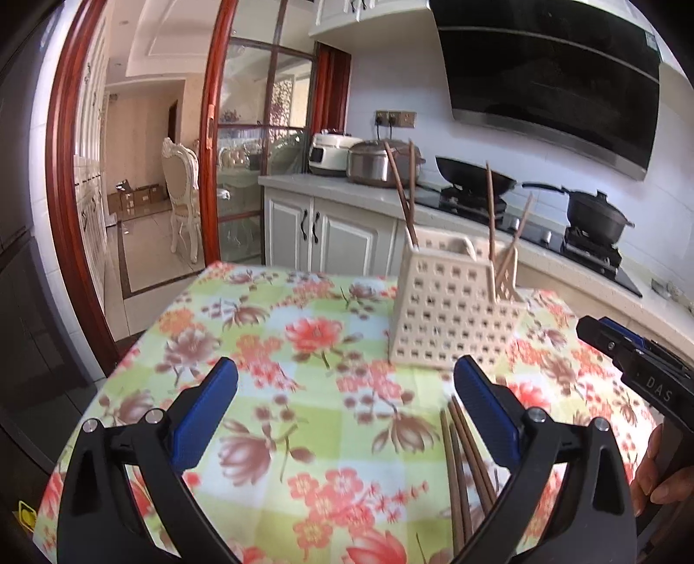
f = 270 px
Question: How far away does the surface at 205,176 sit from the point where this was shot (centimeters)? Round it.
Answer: 108 cm.

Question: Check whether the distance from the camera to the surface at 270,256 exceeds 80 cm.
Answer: Yep.

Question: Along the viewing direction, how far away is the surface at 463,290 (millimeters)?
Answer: 250 mm.

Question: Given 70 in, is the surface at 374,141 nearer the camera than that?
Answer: Yep.

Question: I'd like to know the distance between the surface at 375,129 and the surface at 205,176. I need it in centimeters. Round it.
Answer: 95 cm.

